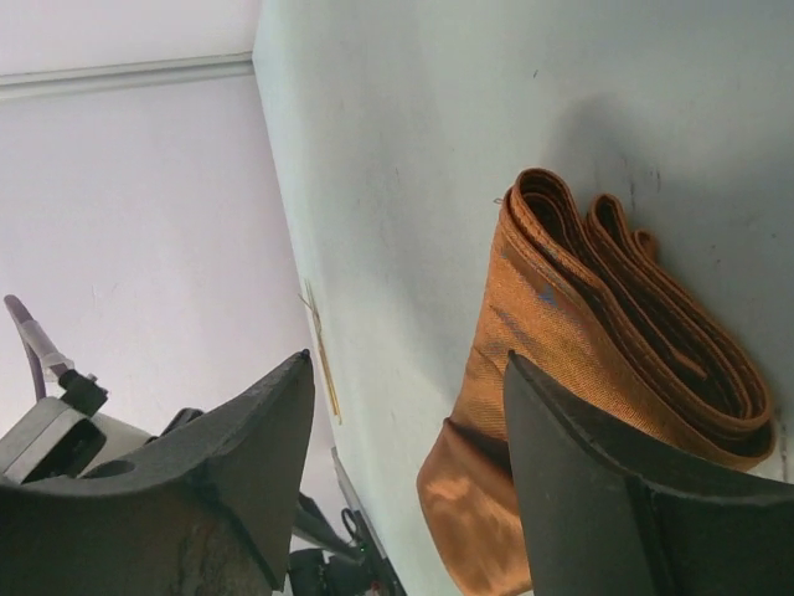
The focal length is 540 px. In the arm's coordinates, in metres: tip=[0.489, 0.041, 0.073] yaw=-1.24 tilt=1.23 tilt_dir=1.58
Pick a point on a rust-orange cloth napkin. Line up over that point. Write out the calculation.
Rust-orange cloth napkin: at (586, 307)
Spot straight below the gripper: (537, 327)
Gap right in the image: about 0.018 m
Gap up in the image: about 0.019 m
Image right, in the arm's axes = (cos(yaw), sin(yaw)) = (cos(-1.24), sin(-1.24)) = (0.325, -0.946)
Image up, in the arm's axes = (-sin(yaw), cos(yaw)) = (0.946, 0.325)
Move = gap right * image right + gap up * image up = 0.018 * (0.325, -0.946) + 0.019 * (0.946, 0.325) = (0.024, -0.011) m
Target = tip + move = (0.489, 0.041) + (0.024, -0.011) = (0.513, 0.030) m
Distance to move = sqrt(0.024^2 + (-0.011)^2) = 0.026 m
Lined up already (within 0.02 m)? 0.026 >= 0.02, so no
